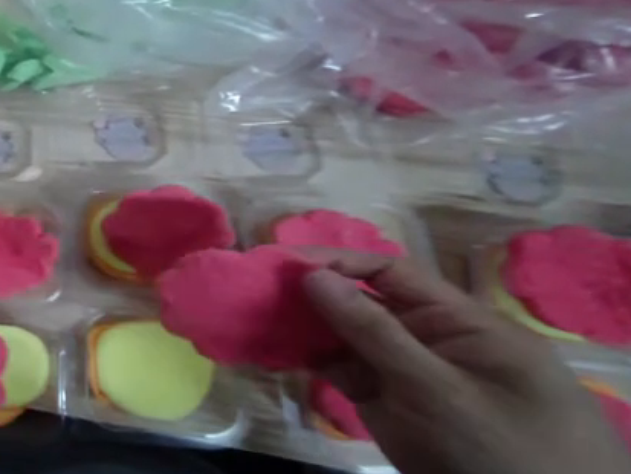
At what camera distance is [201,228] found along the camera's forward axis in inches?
11.71

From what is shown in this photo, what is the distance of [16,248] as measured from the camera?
24.2 cm

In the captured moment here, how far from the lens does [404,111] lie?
399 millimetres

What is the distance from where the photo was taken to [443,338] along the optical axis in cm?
24.3

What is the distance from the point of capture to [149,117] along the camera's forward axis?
32.4 centimetres

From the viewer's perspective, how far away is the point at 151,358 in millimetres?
285

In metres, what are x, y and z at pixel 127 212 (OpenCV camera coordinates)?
(-0.075, -0.012, 0.277)

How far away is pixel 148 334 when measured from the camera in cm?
29.0

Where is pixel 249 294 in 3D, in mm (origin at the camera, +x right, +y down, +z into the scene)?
(-18, 32, 239)

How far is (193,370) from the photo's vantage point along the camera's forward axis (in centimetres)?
29.8

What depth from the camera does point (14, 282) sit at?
0.795ft
